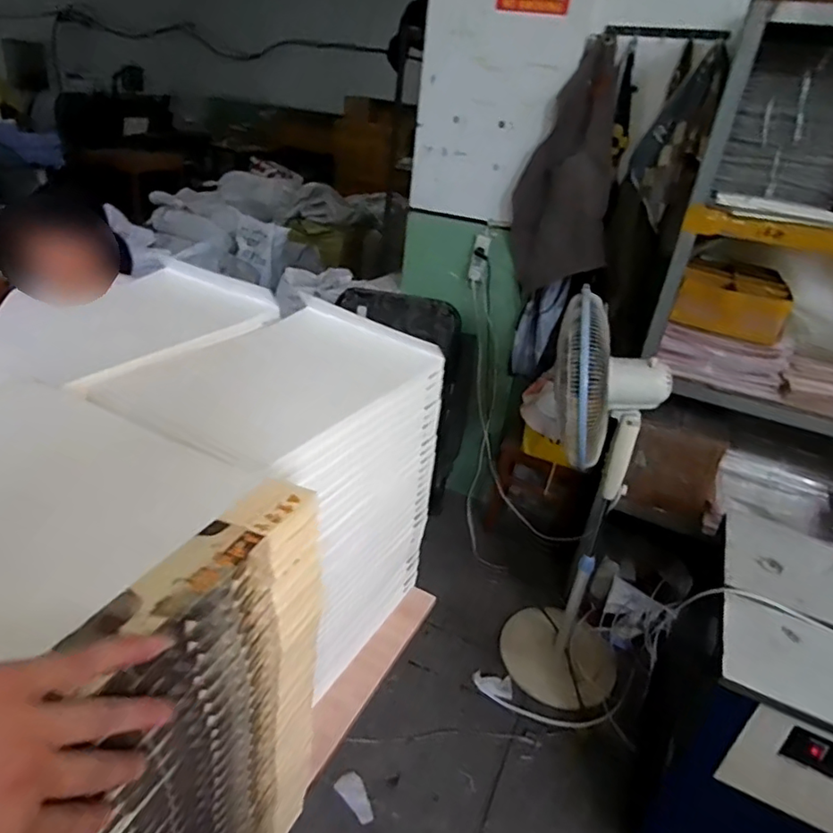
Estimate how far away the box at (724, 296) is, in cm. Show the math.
Opposite edges: (679, 286), (790, 313)
Actual size ≈ 32.2 cm
Size in pixels = sqrt((790 - 679)^2 + (313 - 286)^2) = 114 px
Focal length ≈ 570 px
Depth = focal length * actual size / size in pixels = 570 * 32.2 / 114 = 161.0 cm
